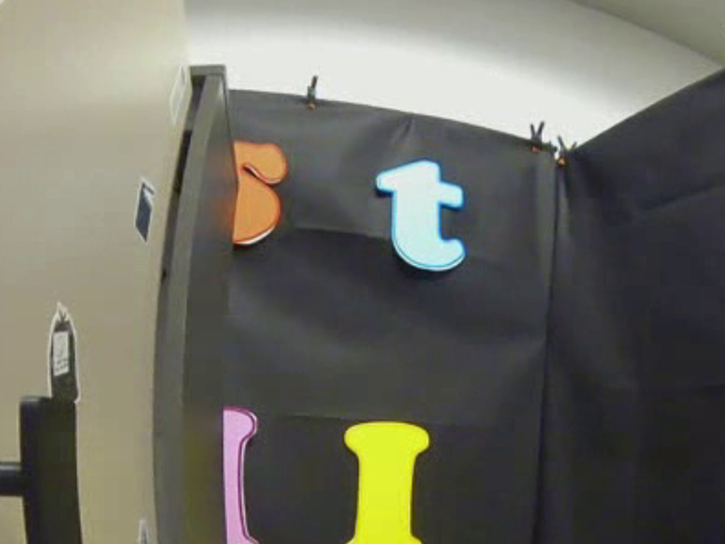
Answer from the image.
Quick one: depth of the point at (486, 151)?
Around 136.3 cm.
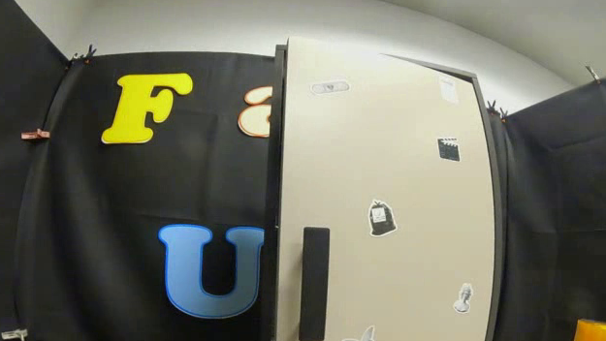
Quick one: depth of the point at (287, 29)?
Around 119.1 cm.
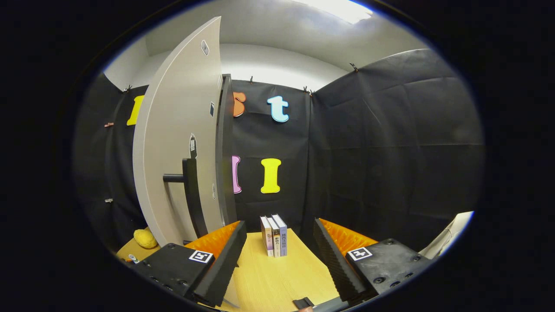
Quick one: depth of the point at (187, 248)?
Around 6.3 cm.
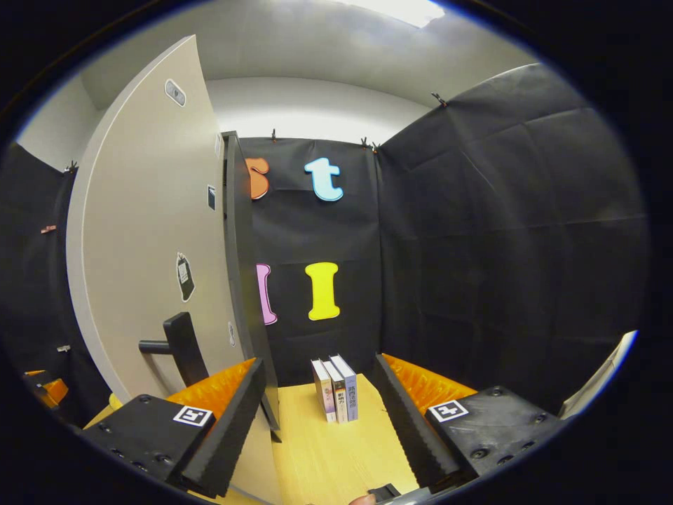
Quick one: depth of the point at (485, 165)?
Around 58.5 cm.
